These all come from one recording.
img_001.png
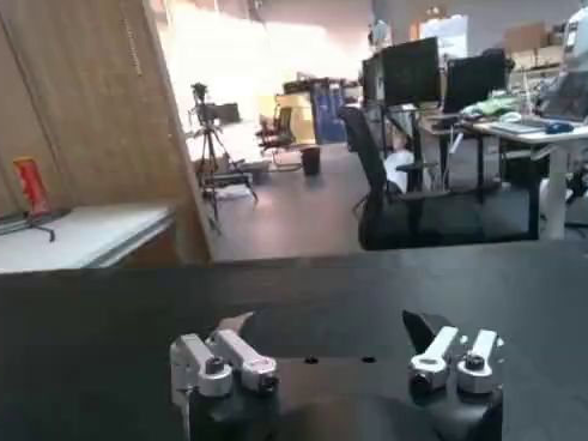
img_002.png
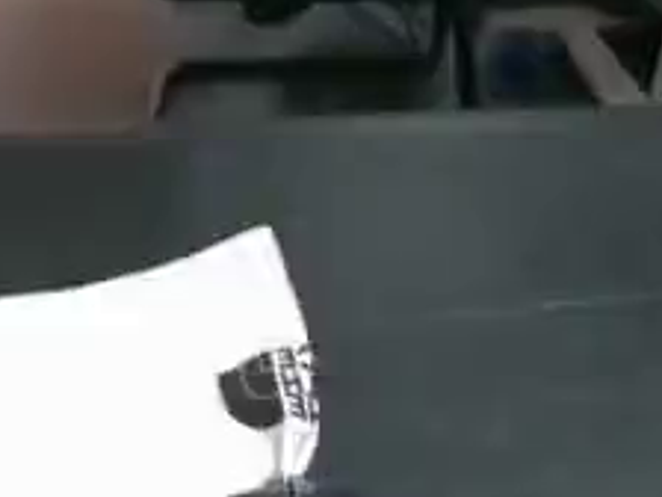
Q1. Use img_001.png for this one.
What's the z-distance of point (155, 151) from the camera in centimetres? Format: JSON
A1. {"estimate_cm": 139}

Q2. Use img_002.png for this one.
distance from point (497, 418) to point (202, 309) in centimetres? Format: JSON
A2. {"estimate_cm": 8}

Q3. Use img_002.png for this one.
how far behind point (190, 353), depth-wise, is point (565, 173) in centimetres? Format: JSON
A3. {"estimate_cm": 6}

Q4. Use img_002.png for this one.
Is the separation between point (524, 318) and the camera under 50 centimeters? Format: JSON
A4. {"estimate": true}

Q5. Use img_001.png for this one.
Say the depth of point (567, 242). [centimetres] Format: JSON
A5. {"estimate_cm": 58}

